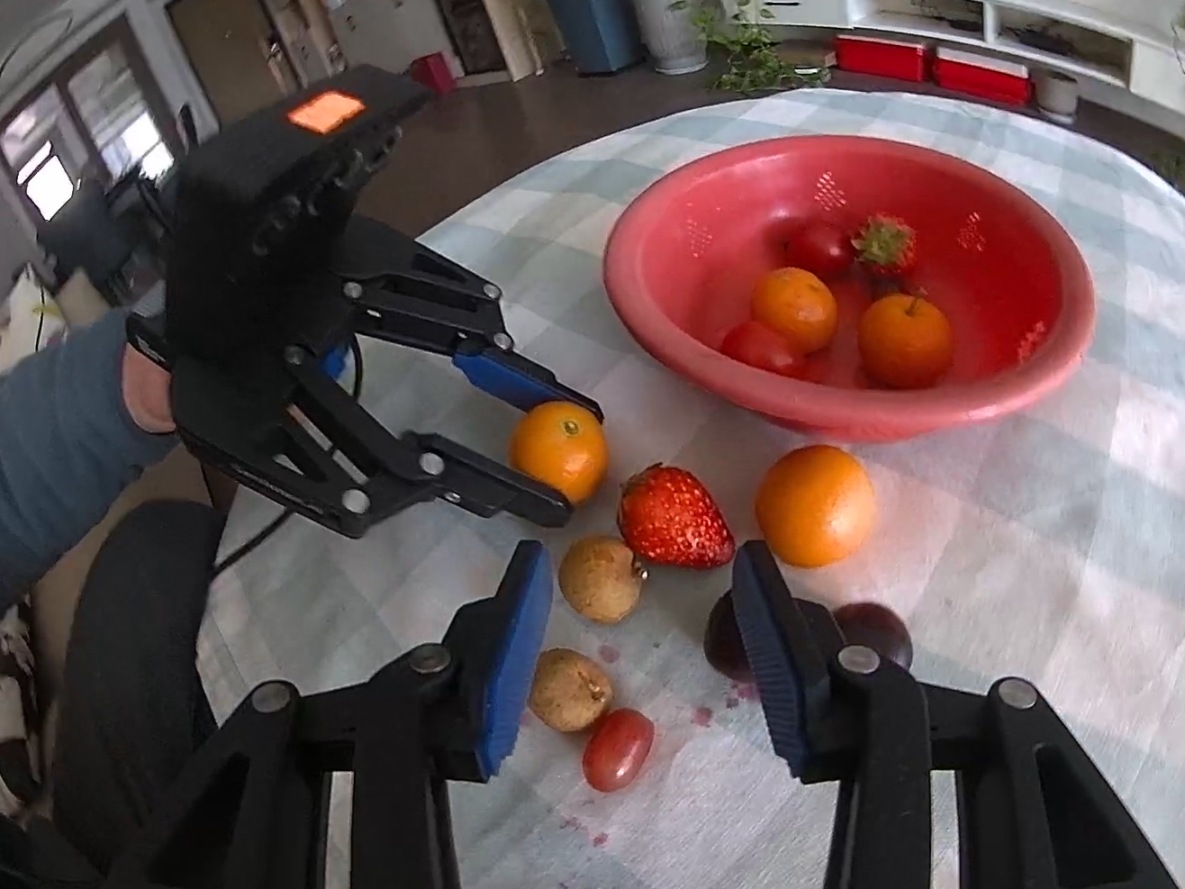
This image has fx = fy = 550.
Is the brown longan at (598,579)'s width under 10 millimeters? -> No
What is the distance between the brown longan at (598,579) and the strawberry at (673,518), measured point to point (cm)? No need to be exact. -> 3 centimeters
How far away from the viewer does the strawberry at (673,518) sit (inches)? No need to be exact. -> 7 inches
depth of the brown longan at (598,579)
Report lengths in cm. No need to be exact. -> 17 centimeters
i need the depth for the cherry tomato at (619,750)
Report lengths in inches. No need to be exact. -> 5 inches
